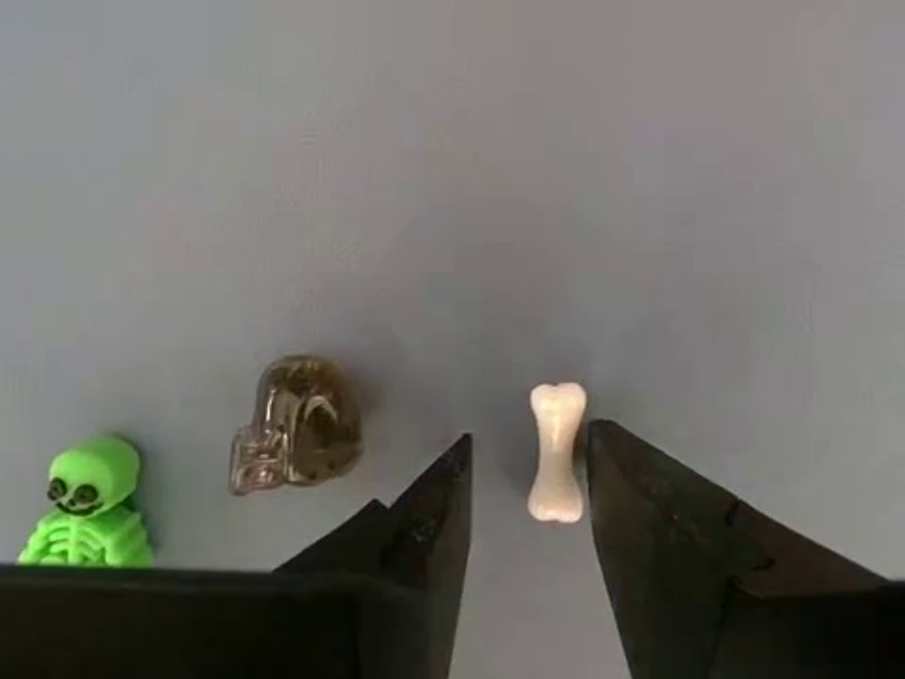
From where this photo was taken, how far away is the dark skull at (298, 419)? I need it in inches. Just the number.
4.0
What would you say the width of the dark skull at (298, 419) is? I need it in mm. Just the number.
20
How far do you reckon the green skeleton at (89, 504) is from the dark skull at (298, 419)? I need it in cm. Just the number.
3.9
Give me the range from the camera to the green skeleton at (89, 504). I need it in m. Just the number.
0.102
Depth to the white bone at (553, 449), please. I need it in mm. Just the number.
108
